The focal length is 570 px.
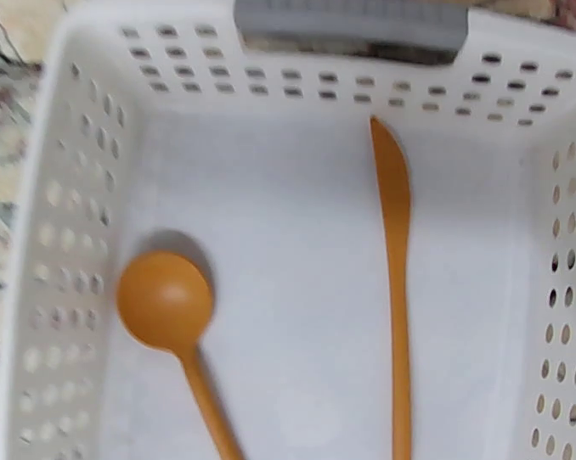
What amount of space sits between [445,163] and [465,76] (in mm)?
57

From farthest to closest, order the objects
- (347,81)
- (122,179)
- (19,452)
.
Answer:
(122,179) → (347,81) → (19,452)

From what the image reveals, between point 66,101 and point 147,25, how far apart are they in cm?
4.0

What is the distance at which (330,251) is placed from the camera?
0.822 ft

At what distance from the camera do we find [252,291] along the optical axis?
25.0cm

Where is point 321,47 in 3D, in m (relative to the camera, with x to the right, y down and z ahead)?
(0.013, -0.067, 0.202)

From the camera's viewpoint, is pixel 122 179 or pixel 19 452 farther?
pixel 122 179

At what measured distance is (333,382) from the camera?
9.52 inches

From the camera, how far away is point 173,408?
24.4 cm

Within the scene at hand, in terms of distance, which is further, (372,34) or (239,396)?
(239,396)

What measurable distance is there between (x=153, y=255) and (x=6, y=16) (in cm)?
17.4

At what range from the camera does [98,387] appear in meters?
0.240

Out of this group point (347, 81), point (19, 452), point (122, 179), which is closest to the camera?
point (19, 452)

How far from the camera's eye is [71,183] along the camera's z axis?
204mm

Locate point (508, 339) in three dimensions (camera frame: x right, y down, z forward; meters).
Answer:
(0.100, 0.048, 0.241)

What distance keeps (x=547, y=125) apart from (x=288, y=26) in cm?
12.3

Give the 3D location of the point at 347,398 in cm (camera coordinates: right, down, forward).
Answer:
(2.6, 7.3, 24.1)

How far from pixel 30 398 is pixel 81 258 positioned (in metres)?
0.061

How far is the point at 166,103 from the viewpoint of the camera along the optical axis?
0.259m

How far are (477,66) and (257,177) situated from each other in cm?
11.0

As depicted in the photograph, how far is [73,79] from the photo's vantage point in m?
0.195

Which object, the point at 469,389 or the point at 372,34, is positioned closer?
the point at 372,34

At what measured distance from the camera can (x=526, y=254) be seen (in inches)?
9.69
